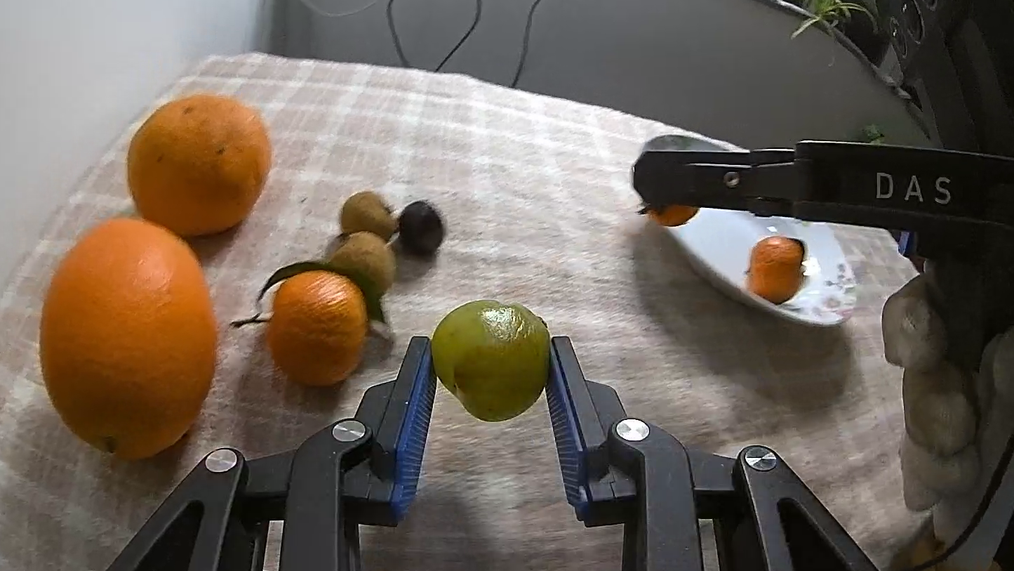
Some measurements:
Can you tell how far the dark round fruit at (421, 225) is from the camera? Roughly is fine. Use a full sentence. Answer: From the viewpoint of this photo, the dark round fruit at (421, 225) is 8 in away.
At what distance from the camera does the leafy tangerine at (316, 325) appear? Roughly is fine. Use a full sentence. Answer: The camera sees the leafy tangerine at (316, 325) at a depth of 5 in.
